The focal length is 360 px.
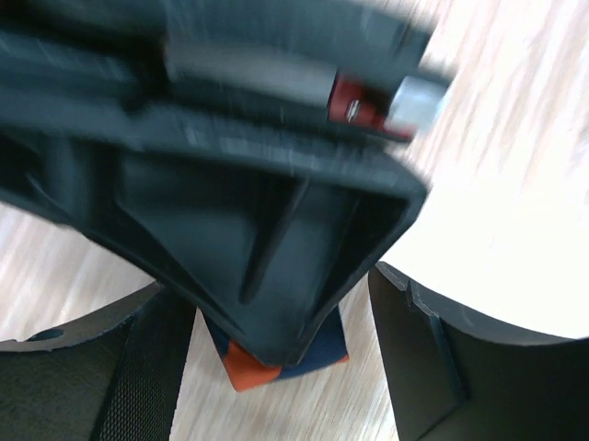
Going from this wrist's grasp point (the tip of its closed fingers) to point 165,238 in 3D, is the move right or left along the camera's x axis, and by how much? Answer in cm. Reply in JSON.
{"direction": "left", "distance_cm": 2.5}

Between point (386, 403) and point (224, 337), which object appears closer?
point (224, 337)

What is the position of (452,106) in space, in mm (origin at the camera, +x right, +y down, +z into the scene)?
(73, -54, 167)

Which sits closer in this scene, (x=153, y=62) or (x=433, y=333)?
(x=153, y=62)

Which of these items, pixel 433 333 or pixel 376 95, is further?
pixel 433 333

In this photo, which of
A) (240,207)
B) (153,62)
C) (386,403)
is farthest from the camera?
(386,403)

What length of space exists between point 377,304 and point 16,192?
11.4 centimetres

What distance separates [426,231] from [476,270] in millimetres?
28

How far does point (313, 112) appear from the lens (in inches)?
2.56

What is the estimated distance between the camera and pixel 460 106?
0.548 feet

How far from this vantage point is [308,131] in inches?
2.56

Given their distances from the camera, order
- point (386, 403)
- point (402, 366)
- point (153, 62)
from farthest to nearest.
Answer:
point (386, 403) > point (402, 366) > point (153, 62)

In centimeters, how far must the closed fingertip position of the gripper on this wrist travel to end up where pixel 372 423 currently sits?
7.7

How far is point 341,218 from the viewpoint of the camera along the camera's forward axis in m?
0.085

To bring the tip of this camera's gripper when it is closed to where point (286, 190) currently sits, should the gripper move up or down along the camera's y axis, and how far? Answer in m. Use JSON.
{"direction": "up", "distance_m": 0.025}

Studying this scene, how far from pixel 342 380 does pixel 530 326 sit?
0.087 metres

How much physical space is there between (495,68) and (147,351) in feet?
0.612

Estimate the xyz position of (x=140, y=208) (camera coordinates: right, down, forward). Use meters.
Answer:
(-0.032, -0.003, 0.075)

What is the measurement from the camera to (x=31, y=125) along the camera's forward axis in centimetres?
4.8

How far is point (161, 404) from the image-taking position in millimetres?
100

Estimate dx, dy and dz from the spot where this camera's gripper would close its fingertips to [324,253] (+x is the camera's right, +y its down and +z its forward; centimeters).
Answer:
(1.1, -1.1, -5.9)

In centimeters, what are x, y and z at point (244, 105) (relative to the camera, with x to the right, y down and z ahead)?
(-0.9, -2.0, 6.1)

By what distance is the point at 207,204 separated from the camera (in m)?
0.077

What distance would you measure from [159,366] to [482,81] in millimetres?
179

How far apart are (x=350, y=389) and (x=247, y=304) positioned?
8.6cm

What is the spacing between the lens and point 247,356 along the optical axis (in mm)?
116

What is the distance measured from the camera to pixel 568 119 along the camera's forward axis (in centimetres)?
16.7
